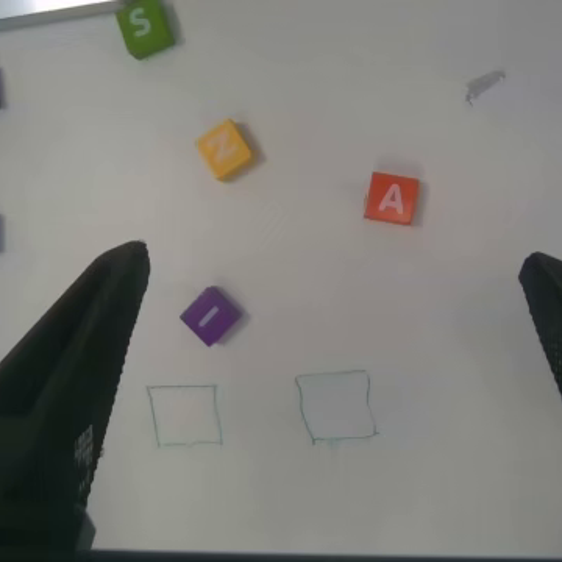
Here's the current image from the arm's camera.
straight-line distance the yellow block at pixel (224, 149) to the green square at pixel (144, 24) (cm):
10
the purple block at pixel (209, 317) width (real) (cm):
3
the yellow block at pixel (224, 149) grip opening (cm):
3
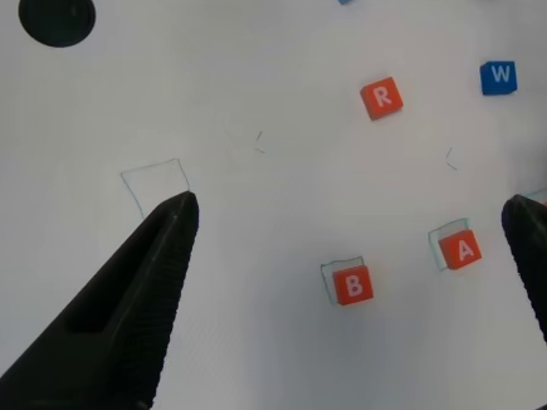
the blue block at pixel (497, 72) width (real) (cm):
3
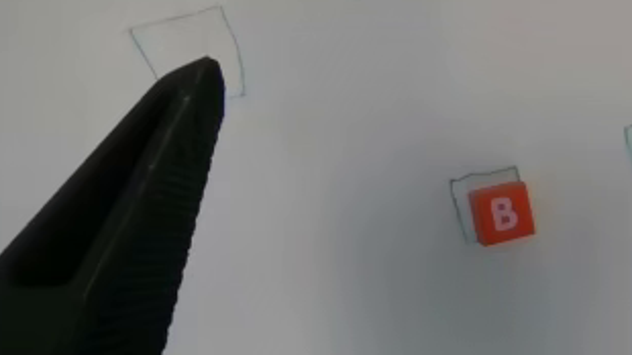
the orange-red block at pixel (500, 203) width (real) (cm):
3
